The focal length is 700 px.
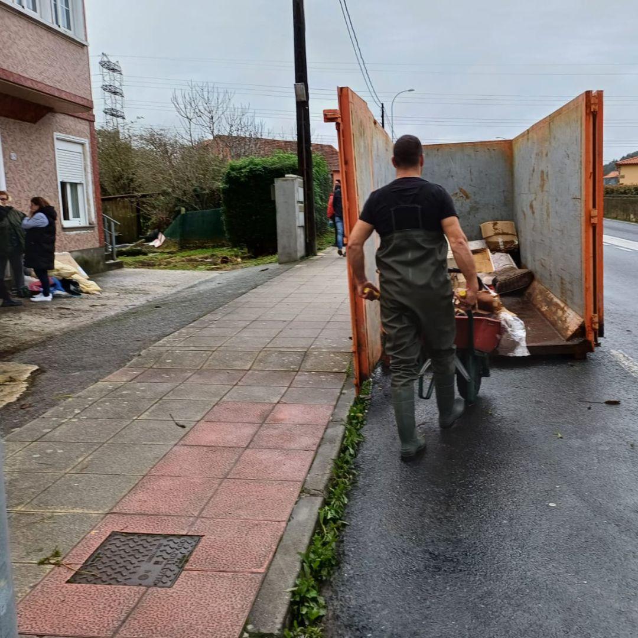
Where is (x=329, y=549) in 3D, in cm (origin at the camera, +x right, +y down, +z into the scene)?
(5, 108, 331)

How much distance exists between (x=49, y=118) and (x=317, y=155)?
10.9 metres

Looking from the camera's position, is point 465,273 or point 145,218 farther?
point 145,218

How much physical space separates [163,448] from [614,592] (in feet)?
9.13

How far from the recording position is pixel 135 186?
28453 mm

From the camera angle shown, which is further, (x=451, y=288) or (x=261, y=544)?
(x=451, y=288)

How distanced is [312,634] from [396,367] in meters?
1.98

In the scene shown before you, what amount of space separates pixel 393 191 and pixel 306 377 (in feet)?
8.07

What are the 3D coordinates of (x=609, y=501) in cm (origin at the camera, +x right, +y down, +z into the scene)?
(155, 97, 374)

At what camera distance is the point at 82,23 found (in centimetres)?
1413

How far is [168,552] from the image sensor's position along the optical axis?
3252 mm

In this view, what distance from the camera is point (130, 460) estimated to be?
4355 mm

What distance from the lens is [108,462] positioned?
432cm

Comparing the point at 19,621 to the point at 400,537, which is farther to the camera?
the point at 400,537

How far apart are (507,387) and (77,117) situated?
11801 mm

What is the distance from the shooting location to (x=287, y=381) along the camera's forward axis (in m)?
6.15

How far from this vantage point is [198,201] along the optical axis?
81.8ft

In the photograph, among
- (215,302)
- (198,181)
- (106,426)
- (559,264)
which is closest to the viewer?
(106,426)

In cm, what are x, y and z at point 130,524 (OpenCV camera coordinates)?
(-95, 103, 353)

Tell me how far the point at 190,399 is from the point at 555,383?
3.06 m

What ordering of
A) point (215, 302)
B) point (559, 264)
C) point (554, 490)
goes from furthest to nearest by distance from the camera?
point (215, 302) → point (559, 264) → point (554, 490)

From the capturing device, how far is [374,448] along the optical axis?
4691mm

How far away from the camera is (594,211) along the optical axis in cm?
640
